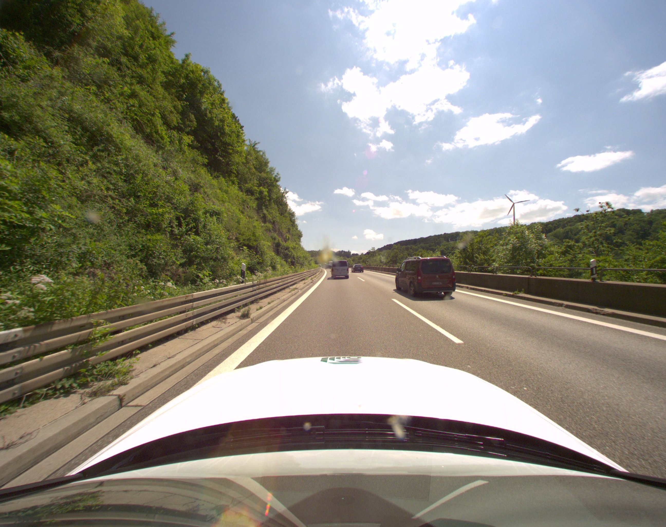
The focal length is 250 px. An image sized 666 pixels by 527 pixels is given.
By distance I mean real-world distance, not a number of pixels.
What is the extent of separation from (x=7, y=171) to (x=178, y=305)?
3279 millimetres

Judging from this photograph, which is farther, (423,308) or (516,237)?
(516,237)

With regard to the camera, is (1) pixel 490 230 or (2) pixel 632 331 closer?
(2) pixel 632 331

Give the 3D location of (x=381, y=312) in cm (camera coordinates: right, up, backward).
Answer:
(135, -155, -775)

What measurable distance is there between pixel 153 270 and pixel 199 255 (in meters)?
2.08

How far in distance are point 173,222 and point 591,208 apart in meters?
30.8

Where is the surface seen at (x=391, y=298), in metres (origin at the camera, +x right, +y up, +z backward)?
(2.36, -1.57, -10.89)

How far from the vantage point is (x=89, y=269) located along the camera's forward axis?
17.4 ft

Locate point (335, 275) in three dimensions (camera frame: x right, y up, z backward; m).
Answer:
(-0.21, -1.31, -25.17)

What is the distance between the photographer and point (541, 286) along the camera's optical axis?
9.62 meters

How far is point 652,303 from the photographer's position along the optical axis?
6.22 metres

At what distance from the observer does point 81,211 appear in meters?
5.36

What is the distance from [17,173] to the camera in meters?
4.11

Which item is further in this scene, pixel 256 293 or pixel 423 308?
pixel 256 293

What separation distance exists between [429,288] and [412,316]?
145 inches

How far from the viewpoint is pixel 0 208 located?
359 cm

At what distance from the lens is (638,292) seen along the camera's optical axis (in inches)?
257

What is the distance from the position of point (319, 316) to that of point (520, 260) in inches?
718

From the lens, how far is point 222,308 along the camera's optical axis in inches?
258

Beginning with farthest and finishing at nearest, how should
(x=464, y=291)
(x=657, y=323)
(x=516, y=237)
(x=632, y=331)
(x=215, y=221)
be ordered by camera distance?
(x=516, y=237), (x=464, y=291), (x=215, y=221), (x=657, y=323), (x=632, y=331)

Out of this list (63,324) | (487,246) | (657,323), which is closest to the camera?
(63,324)

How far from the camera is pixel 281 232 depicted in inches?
1583

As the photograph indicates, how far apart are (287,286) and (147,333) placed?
10.8 meters
